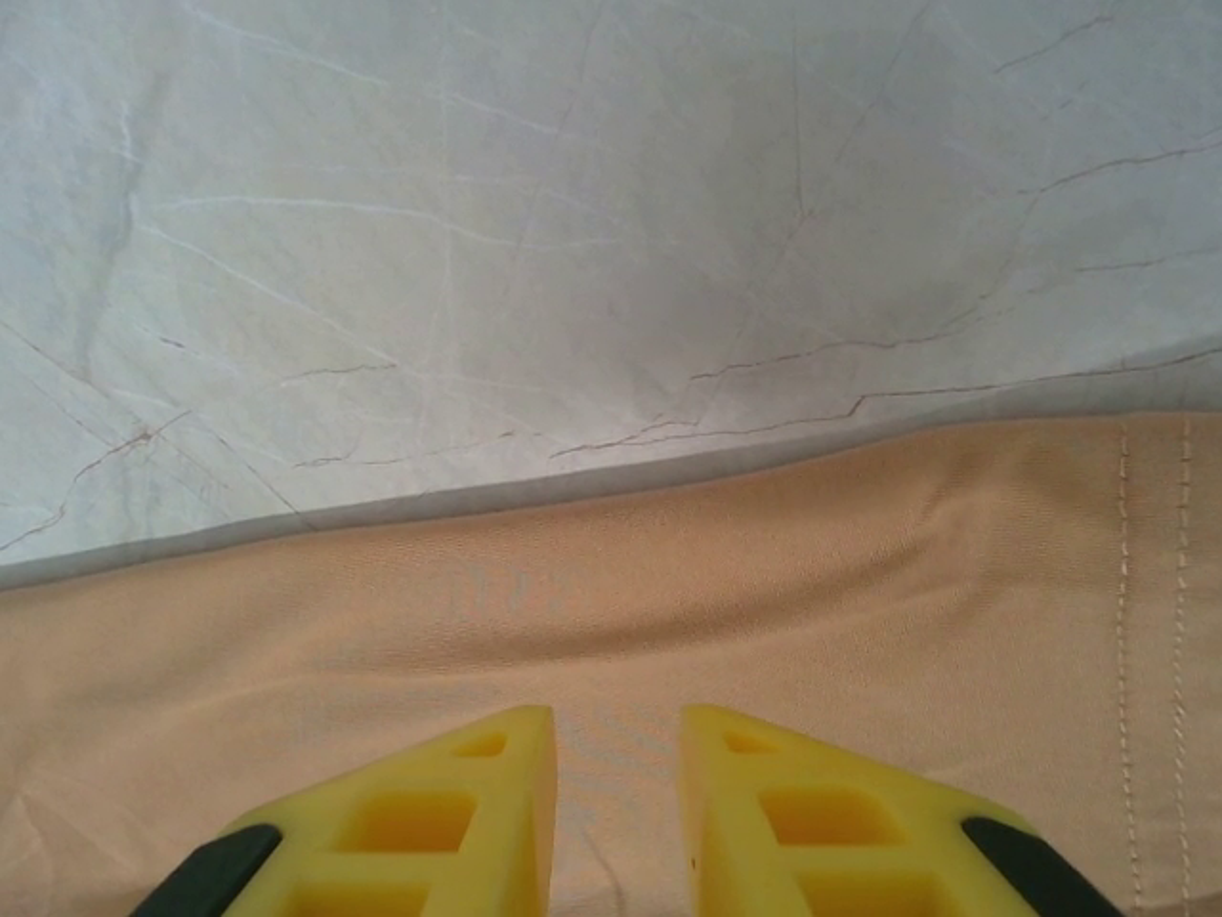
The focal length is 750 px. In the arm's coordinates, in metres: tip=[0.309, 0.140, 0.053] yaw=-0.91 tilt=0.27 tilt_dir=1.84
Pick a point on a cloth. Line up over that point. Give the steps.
Cloth: at (978, 606)
Going straight down, the gripper lands at: (674, 577)
Gap right in the image ≈ 0.049 m
Gap up in the image ≈ 0.001 m
Image right, in the arm's axes = (cos(yaw), sin(yaw)) = (cos(-0.91), sin(-0.91)) = (0.614, -0.790)
Image up, in the arm's axes = (-sin(yaw), cos(yaw)) = (0.790, 0.614)
Move = gap right * image right + gap up * image up = 0.049 * (0.614, -0.790) + 0.001 * (0.790, 0.614) = (0.031, -0.038) m
Goal = tip + move = (0.309, 0.140) + (0.031, -0.038) = (0.340, 0.102) m
Length of the move = sqrt(0.031^2 + (-0.038)^2) = 0.049 m
Lined up to begin with (within 0.02 m)? 0.049 >= 0.02, so no
